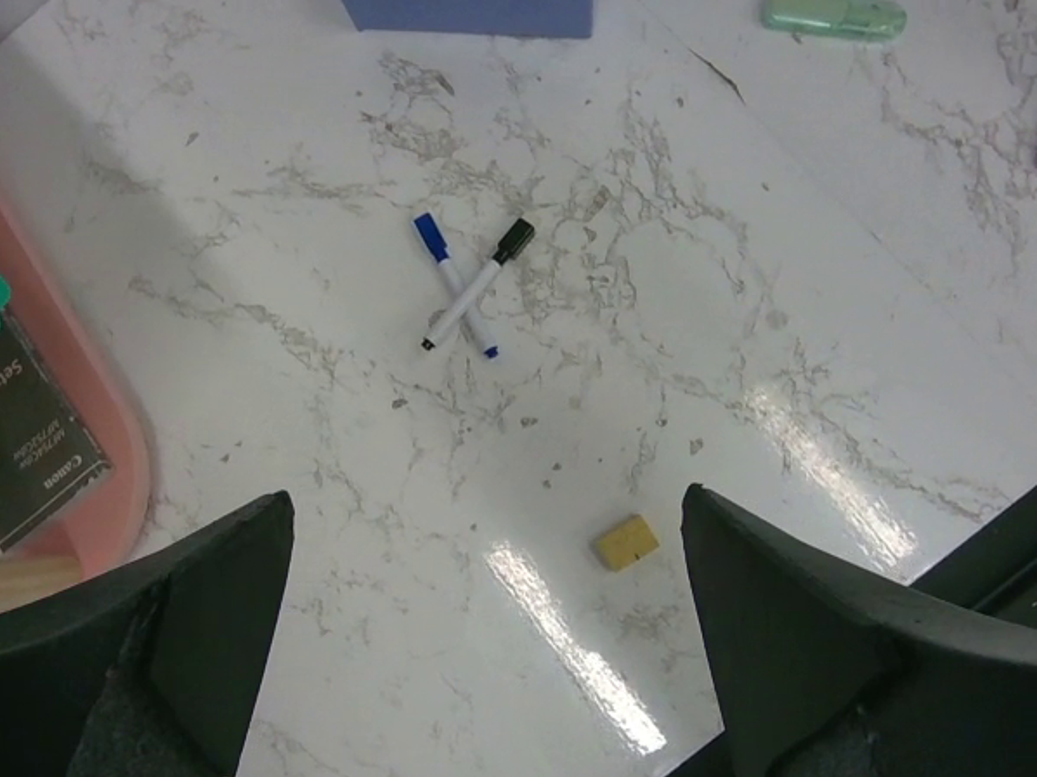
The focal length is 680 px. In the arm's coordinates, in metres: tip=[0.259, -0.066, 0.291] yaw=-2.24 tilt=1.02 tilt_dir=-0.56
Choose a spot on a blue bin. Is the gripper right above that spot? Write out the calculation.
Blue bin: pixel (538, 25)
Where the gripper would land: (568, 506)
Error right in the image ≈ -0.012 m
Error up in the image ≈ 0.313 m
Image right, in the arm's axes = (cos(yaw), sin(yaw)) = (cos(-2.24), sin(-2.24)) = (-0.620, -0.784)
Image up, in the arm's axes = (-sin(yaw), cos(yaw)) = (0.784, -0.620)
Move = error right · image right + error up · image up = -0.012 · (-0.620, -0.784) + 0.313 · (0.784, -0.620) = (0.253, -0.185) m
Goal = tip + move = (0.259, -0.066) + (0.253, -0.185) = (0.512, -0.251) m
Length of the move = √(0.253² + (-0.185)²) = 0.313 m
Lined up (within 0.02 m)? 0.313 ≥ 0.02, so no
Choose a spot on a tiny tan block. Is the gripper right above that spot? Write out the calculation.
Tiny tan block: pixel (626, 541)
Where the gripper would land: (568, 506)
Error right in the image ≈ 0.035 m
Error up in the image ≈ -0.022 m
Image right, in the arm's axes = (cos(yaw), sin(yaw)) = (cos(-2.24), sin(-2.24)) = (-0.620, -0.784)
Image up, in the arm's axes = (-sin(yaw), cos(yaw)) = (0.784, -0.620)
Move = error right · image right + error up · image up = 0.035 · (-0.620, -0.784) + (-0.022) · (0.784, -0.620) = (-0.039, -0.014) m
Goal = tip + move = (0.259, -0.066) + (-0.039, -0.014) = (0.220, -0.080) m
Length of the move = √((-0.039)² + (-0.014)²) = 0.041 m
Lined up (within 0.02 m)? 0.041 ≥ 0.02, so no
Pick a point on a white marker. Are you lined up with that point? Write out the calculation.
White marker: pixel (522, 233)
Where the gripper would land: (568, 506)
Error right in the image ≈ -0.024 m
Error up in the image ≈ 0.172 m
Image right, in the arm's axes = (cos(yaw), sin(yaw)) = (cos(-2.24), sin(-2.24)) = (-0.620, -0.784)
Image up, in the arm's axes = (-sin(yaw), cos(yaw)) = (0.784, -0.620)
Move = error right · image right + error up · image up = -0.024 · (-0.620, -0.784) + 0.172 · (0.784, -0.620) = (0.150, -0.088) m
Goal = tip + move = (0.259, -0.066) + (0.150, -0.088) = (0.409, -0.154) m
Length of the move = √(0.150² + (-0.088)²) = 0.174 m
Lined up (within 0.02 m)? 0.174 ≥ 0.02, so no
